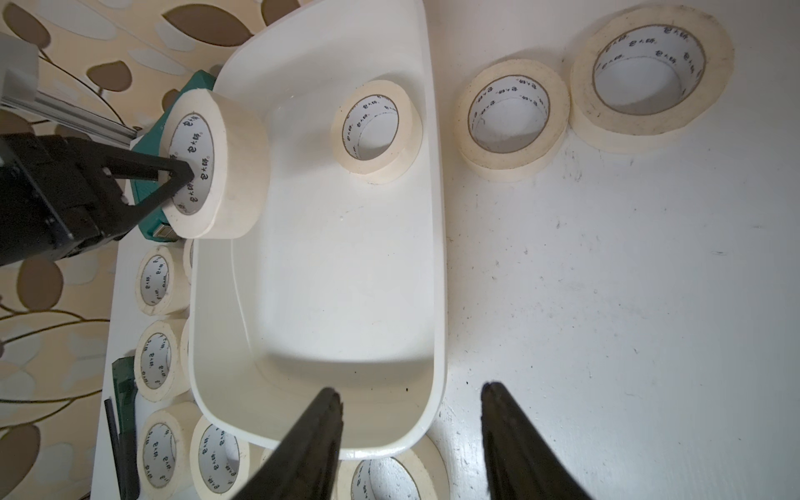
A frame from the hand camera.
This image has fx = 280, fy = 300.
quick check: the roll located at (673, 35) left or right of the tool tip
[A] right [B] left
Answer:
[A]
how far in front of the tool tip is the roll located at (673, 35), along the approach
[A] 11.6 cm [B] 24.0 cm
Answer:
[B]
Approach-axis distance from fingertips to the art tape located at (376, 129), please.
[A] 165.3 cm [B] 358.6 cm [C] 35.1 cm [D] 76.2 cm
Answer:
[C]
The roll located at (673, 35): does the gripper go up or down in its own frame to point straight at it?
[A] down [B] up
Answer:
[B]
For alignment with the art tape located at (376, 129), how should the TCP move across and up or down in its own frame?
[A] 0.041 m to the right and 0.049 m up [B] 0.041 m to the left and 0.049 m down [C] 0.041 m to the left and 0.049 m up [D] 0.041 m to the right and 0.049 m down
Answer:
[C]
